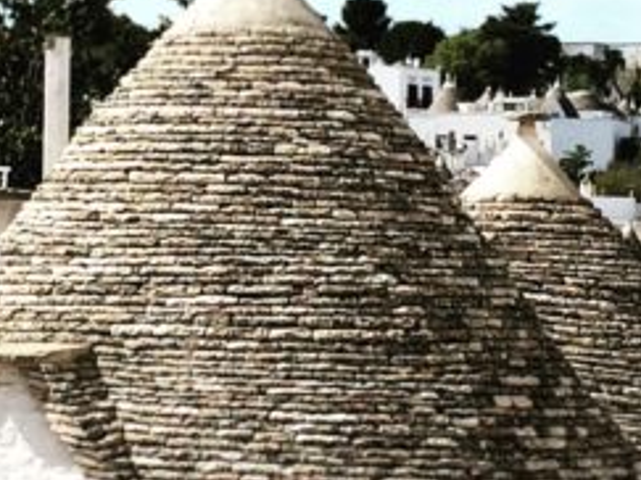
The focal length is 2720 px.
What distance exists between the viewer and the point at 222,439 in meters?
17.6

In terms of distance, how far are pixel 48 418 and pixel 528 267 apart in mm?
5876

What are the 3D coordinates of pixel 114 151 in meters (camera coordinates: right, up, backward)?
(-1.48, 0.64, -19.53)

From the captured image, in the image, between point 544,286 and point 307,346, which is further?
point 544,286

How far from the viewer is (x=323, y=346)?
17933 mm

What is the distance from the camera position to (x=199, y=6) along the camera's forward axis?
2027 centimetres

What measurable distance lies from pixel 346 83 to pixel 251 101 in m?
0.77

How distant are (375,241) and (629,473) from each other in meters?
2.43

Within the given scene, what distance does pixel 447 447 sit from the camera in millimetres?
17625

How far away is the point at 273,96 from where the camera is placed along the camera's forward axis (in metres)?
19.3

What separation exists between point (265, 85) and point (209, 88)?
0.41 meters

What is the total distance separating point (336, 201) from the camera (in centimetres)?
1875

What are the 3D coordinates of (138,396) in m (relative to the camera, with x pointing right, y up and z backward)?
(-1.20, -1.04, -17.92)

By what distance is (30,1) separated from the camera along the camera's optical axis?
4221cm

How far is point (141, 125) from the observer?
64.2 ft

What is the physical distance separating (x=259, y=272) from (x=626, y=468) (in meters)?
2.96

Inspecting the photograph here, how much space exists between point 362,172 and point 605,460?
2607 millimetres

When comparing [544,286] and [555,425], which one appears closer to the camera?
[555,425]

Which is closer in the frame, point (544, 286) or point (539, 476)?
point (539, 476)

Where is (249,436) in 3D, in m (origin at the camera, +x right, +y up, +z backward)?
(-0.46, -1.27, -17.59)

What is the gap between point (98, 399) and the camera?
17.9 m
